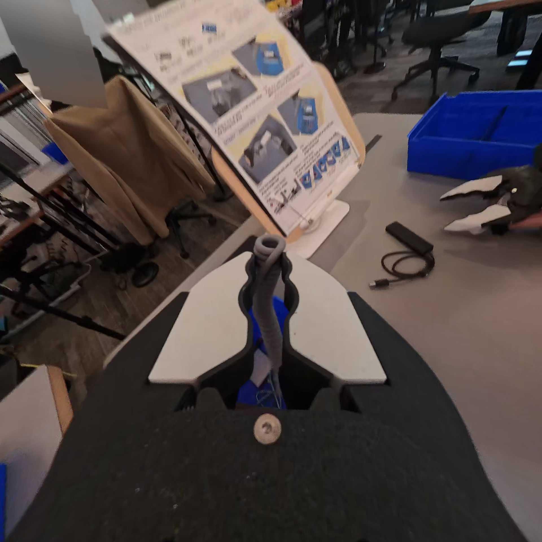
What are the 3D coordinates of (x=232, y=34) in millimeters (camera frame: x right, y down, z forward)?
(-69, -425, 409)

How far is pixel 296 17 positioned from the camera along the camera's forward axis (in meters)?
2.281

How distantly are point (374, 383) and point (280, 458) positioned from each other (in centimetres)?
3.2

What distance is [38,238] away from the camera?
72.79 inches

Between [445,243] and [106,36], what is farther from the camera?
[445,243]

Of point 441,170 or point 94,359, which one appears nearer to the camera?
point 441,170

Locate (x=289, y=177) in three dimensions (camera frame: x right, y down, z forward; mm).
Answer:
(36, -185, 450)

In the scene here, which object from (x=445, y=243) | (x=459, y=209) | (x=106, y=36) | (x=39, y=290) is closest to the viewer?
(x=106, y=36)

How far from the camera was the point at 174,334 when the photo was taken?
7.6 centimetres

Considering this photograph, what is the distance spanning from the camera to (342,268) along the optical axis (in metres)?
0.533

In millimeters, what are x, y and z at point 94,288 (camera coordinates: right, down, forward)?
(-1580, 158, 2038)

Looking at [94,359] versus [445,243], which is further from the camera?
[94,359]

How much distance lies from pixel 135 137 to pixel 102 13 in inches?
233.93

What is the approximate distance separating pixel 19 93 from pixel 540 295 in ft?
13.857

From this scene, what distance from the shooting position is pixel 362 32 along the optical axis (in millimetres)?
2954

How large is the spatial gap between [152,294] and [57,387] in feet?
4.504

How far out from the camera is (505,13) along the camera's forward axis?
172.4 cm

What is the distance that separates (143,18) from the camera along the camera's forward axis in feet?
1.214

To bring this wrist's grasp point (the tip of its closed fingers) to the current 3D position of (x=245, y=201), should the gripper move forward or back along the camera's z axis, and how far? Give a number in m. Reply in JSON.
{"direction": "forward", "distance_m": 0.271}

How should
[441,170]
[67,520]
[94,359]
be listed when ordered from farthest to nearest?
1. [94,359]
2. [441,170]
3. [67,520]

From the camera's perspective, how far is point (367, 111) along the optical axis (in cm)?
230.4

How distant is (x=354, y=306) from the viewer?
0.287 feet

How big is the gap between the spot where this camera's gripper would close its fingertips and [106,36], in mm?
480

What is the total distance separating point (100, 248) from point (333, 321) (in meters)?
2.902

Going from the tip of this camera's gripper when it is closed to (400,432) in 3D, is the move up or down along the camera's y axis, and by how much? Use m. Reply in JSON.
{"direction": "down", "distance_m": 0.046}

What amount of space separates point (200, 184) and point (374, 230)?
1.367 meters

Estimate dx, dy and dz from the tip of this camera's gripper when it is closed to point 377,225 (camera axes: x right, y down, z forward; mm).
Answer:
(269, -104, 428)
